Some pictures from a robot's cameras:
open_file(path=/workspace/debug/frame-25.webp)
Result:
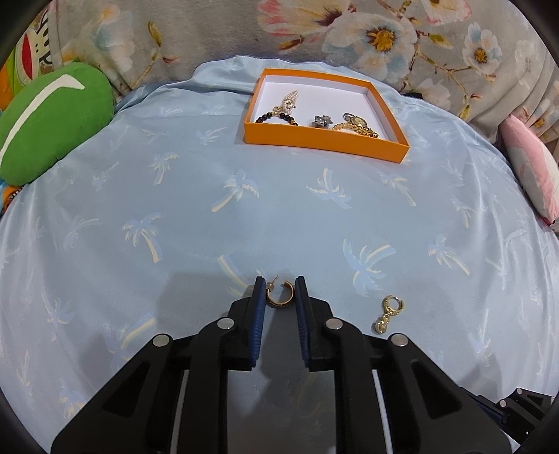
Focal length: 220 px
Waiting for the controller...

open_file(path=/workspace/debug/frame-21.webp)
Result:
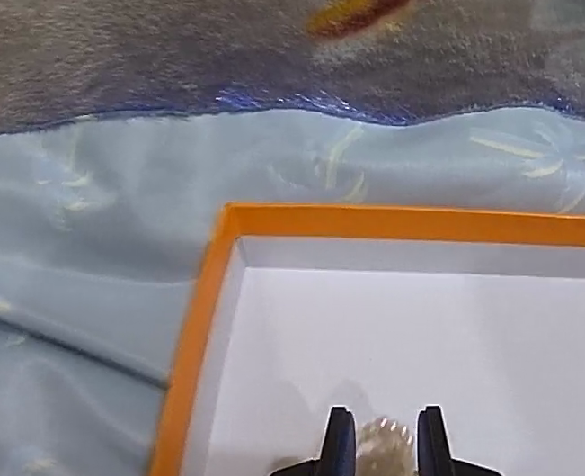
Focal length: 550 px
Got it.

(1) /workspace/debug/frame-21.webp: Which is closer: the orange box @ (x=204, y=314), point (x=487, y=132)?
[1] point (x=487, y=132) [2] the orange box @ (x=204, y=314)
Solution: 2
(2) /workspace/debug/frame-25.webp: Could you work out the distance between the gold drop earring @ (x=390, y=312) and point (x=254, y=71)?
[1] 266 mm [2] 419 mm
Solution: 2
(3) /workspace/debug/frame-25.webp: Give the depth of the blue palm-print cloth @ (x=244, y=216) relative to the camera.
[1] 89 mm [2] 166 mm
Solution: 2
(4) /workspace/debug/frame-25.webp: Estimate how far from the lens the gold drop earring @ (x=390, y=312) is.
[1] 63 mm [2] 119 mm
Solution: 2
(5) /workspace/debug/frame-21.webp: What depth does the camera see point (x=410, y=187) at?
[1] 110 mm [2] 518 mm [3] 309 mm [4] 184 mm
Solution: 4
